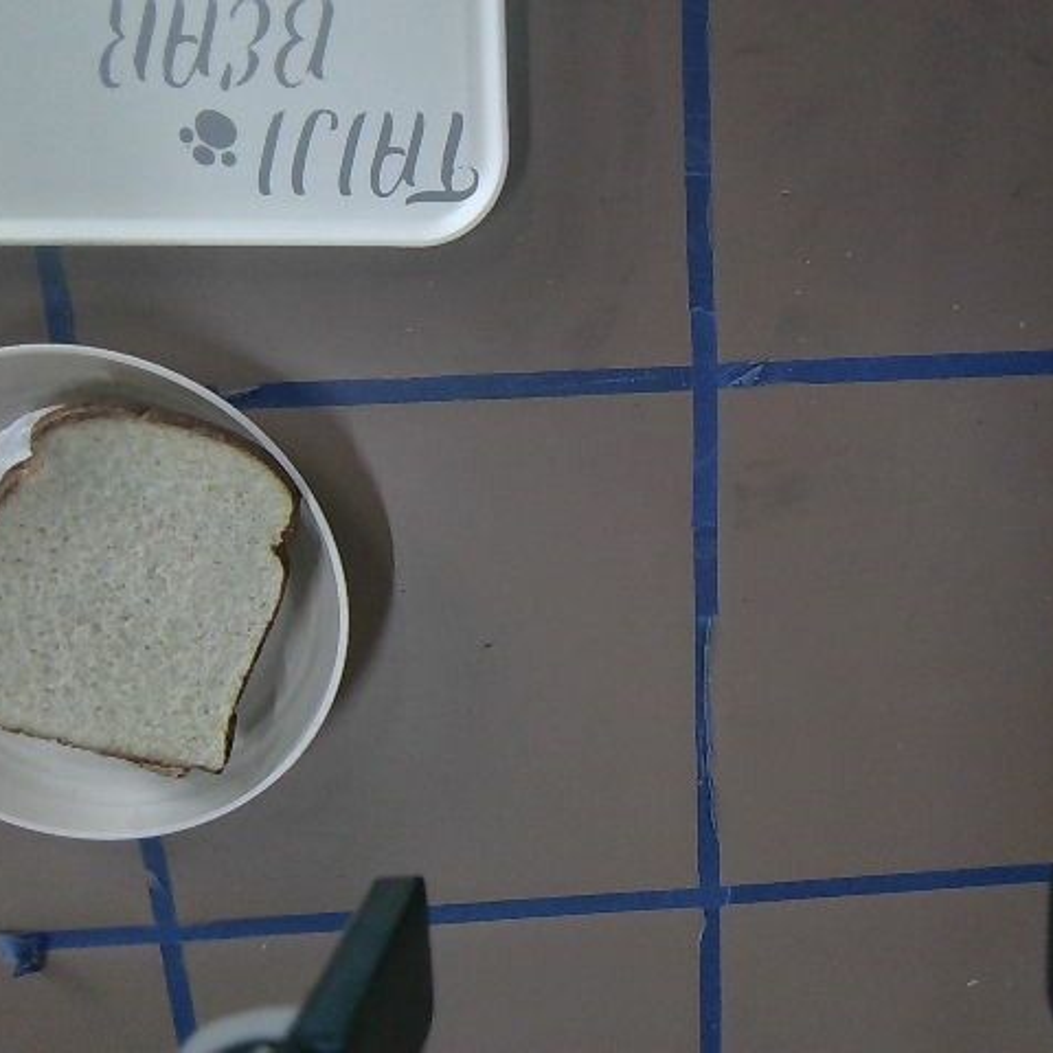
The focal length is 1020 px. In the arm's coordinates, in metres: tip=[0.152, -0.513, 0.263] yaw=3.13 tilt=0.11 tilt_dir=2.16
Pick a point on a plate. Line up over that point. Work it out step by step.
Plate: at (34, 784)
Spot straight below the gripper: (645, 538)
Gap right in the image ≈ -0.254 m
Gap up in the image ≈ -0.093 m
Image right, in the arm's axes = (cos(yaw), sin(yaw)) = (cos(3.13), sin(3.13)) = (-1.000, 0.012)
Image up, in the arm's axes = (-sin(yaw), cos(yaw)) = (-0.012, -1.000)
Move = gap right × image right + gap up × image up = -0.254 × (-1.000, 0.012) + (-0.093) × (-0.012, -1.000) = (0.255, 0.090) m
Target = tip + move = (0.152, -0.513) + (0.255, 0.090) = (0.407, -0.423) m
Distance to move = √(0.255² + 0.090²) = 0.270 m
Already lined up (within 0.02 m)? 0.270 ≥ 0.02, so no
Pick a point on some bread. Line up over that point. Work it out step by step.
Bread: at (117, 597)
Spot straight below the gripper: (645, 538)
Gap right in the image ≈ -0.197 m
Gap up in the image ≈ -0.008 m
Image right, in the arm's axes = (cos(yaw), sin(yaw)) = (cos(3.13), sin(3.13)) = (-1.000, 0.012)
Image up, in the arm's axes = (-sin(yaw), cos(yaw)) = (-0.012, -1.000)
Move = gap right × image right + gap up × image up = -0.197 × (-1.000, 0.012) + (-0.008) × (-0.012, -1.000) = (0.197, 0.006) m
Target = tip + move = (0.152, -0.513) + (0.197, 0.006) = (0.349, -0.507) m
Distance to move = √(0.197² + 0.006²) = 0.197 m
Already lined up (within 0.02 m)? 0.197 ≥ 0.02, so no
